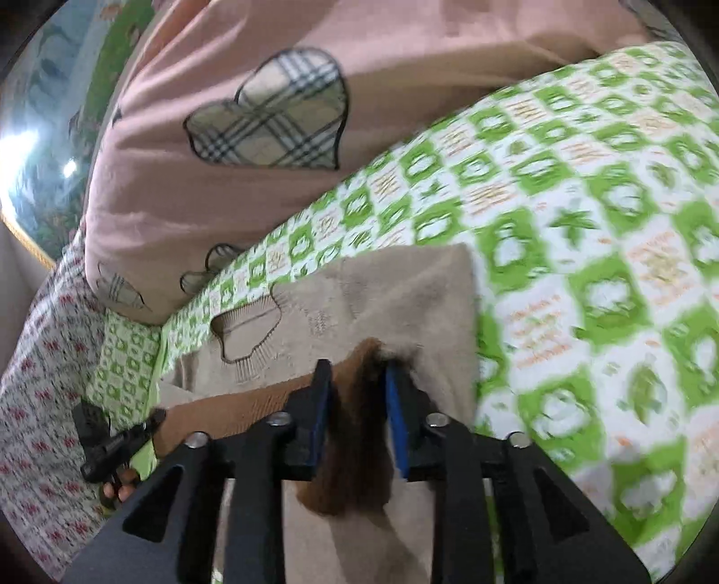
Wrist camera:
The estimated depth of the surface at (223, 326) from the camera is 13.2 in.
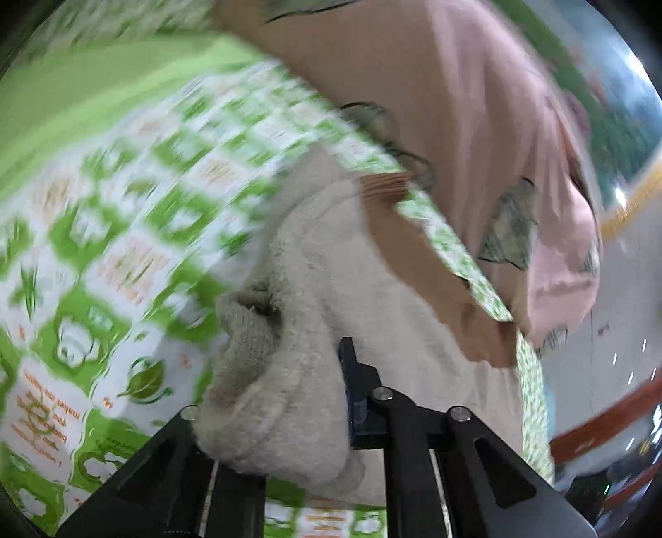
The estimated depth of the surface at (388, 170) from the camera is 13.9 in.
